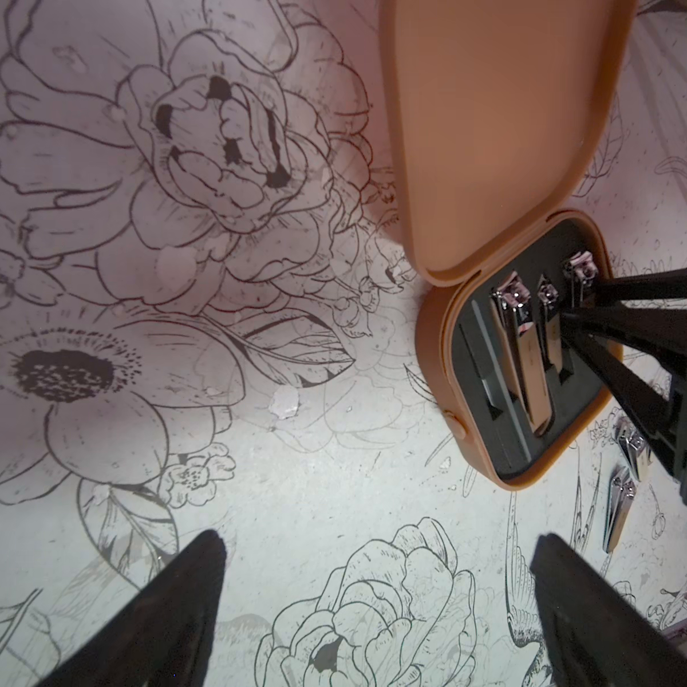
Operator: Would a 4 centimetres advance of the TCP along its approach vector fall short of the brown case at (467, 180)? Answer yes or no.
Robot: Yes.
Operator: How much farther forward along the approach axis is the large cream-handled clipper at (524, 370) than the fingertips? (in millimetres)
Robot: ~93 millimetres.
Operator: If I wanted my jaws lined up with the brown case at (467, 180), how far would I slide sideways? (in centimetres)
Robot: Right 3.3 centimetres.
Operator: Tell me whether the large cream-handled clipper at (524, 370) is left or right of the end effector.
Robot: Right.
